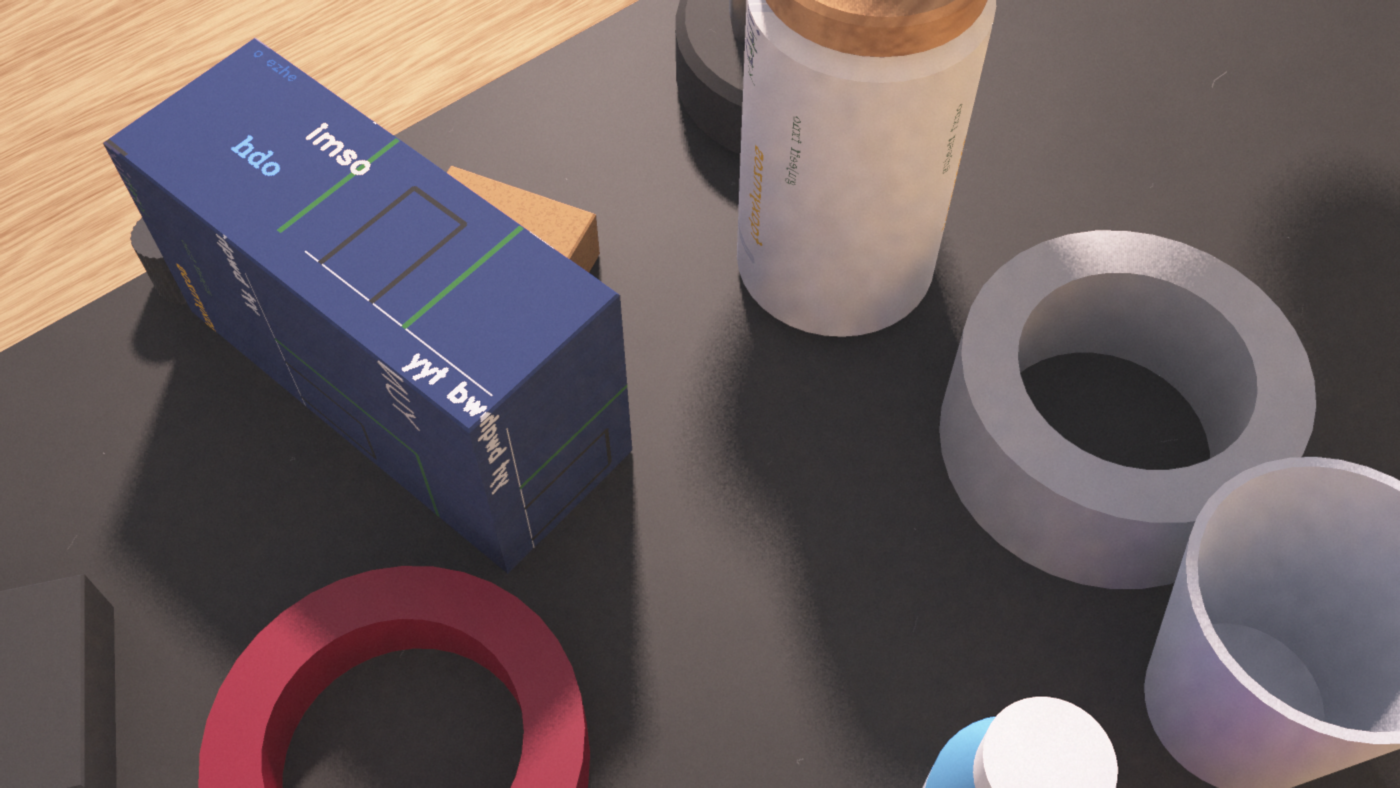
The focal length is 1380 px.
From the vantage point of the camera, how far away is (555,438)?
42.6 centimetres

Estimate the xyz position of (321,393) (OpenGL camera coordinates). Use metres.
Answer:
(-0.127, 0.000, -0.463)

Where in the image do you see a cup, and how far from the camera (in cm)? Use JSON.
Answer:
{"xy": [1286, 626], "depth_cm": 43.5}

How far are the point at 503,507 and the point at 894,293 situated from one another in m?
0.159

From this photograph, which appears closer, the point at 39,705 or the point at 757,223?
the point at 39,705

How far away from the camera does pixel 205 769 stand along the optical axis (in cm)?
39.8

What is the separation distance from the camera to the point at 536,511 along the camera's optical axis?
0.446 meters

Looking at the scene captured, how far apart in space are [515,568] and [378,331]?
103 millimetres

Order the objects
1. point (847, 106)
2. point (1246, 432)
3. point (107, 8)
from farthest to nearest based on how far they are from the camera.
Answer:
1. point (107, 8)
2. point (1246, 432)
3. point (847, 106)

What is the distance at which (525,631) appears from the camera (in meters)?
0.421

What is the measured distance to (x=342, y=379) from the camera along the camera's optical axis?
1.417ft

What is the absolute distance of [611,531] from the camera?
46.6 cm

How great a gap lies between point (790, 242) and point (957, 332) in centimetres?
8.3

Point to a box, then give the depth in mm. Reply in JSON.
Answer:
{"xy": [385, 297], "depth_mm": 403}

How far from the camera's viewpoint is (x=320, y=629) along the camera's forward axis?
421 millimetres

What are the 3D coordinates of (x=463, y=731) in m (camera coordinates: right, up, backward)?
(-0.073, -0.105, -0.429)

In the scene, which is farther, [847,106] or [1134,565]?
[1134,565]

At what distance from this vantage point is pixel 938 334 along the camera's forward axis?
20.04 inches

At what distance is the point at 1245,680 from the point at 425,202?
268 millimetres
